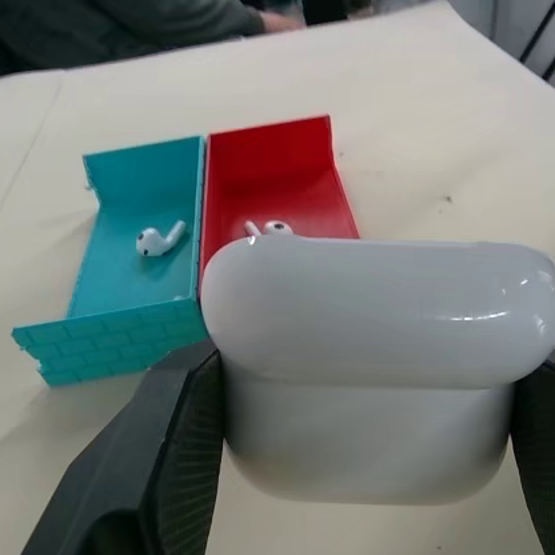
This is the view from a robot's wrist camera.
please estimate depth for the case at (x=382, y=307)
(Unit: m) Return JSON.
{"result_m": 0.076}

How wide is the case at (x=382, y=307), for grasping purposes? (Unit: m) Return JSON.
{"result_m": 0.048}

